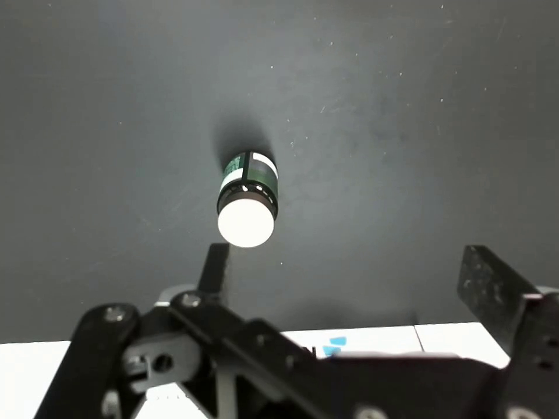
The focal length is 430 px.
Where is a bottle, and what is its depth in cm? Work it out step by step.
Position in the image: (262, 175)
Edge pixels: (218, 193), (278, 205)
Span in pixels = sqrt((278 - 218)^2 + (205 - 193)^2) = 61 px
Actual span ≈ 6.1 cm
Depth = focal length * actual span / span in pixels = 430 * 6.1 / 61 = 43.0 cm
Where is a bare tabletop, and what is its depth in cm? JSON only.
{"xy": [67, 146], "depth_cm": 49.9}
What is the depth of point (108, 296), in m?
0.618
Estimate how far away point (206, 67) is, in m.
0.453
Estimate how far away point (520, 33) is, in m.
0.436
